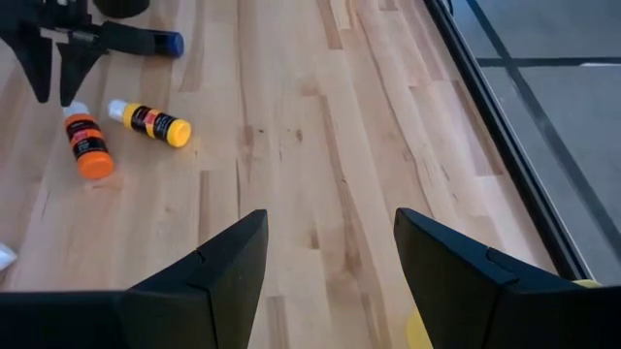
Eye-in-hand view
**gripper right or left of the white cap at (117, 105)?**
right

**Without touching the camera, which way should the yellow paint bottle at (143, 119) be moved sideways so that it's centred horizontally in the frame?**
right

